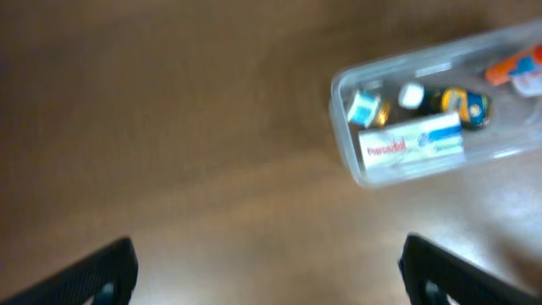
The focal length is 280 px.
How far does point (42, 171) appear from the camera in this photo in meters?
0.416

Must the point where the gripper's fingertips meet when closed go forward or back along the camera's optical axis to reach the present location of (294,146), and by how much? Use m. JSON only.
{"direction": "forward", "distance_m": 0.309}

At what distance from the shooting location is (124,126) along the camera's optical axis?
412mm

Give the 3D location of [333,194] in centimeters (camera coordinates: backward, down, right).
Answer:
(-40.3, 6.0, 9.0)

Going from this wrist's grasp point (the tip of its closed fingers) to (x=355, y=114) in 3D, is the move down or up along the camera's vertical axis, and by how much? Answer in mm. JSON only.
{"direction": "up", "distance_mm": 85}

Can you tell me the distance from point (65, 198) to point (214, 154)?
0.240 meters

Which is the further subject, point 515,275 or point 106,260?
point 515,275

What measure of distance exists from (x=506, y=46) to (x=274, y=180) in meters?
0.388

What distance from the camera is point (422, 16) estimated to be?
1.303ft

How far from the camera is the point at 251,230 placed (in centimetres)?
40.7

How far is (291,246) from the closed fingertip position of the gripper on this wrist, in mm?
329

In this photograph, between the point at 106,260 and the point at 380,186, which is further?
the point at 380,186

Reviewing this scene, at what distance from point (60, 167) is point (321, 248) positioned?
41.3 centimetres

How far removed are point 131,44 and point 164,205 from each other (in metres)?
0.247

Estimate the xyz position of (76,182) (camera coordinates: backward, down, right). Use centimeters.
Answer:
(-41.5, 4.5, -29.8)

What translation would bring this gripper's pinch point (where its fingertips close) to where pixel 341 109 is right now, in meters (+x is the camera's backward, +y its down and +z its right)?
(-0.217, -0.083, 0.080)

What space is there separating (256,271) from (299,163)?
17.2 centimetres

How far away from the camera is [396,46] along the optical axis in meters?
0.399

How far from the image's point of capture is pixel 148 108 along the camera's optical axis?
0.411 metres

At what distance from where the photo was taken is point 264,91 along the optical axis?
1.330ft

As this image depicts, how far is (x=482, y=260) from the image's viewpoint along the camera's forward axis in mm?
397

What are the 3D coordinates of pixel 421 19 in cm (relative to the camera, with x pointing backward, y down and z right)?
(-39.7, -19.5, 21.8)

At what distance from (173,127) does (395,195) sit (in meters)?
0.342

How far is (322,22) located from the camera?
40.2 cm
